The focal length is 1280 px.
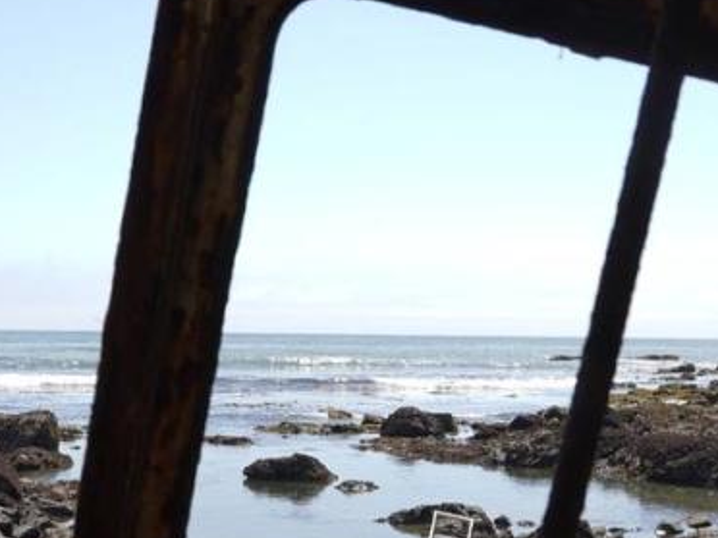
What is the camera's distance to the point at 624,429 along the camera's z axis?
870 inches

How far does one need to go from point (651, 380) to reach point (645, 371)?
29.3ft

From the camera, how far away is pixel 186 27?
2.33 m

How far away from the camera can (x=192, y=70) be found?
7.65 ft

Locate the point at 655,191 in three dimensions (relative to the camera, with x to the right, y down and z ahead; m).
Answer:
(0.33, -0.09, 1.43)

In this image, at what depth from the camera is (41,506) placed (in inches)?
518

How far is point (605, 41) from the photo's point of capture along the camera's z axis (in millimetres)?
2255

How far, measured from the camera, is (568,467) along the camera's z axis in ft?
4.63

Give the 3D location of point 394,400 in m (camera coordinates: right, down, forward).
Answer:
(0.95, 3.46, 33.63)

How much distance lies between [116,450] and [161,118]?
24.3 inches

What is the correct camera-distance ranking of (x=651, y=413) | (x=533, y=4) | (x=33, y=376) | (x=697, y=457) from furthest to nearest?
(x=33, y=376)
(x=651, y=413)
(x=697, y=457)
(x=533, y=4)

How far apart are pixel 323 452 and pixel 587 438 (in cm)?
1877

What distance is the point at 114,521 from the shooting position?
2426mm

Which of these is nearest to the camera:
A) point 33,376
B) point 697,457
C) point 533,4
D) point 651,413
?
point 533,4

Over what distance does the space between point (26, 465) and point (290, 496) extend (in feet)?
13.7

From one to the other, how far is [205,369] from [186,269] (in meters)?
0.19

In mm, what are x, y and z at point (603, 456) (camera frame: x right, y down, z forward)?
(3836, 2940, 19801)

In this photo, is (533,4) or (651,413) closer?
(533,4)

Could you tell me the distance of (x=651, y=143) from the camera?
143cm

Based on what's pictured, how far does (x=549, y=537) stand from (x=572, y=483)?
74 millimetres

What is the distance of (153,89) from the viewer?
2340 millimetres
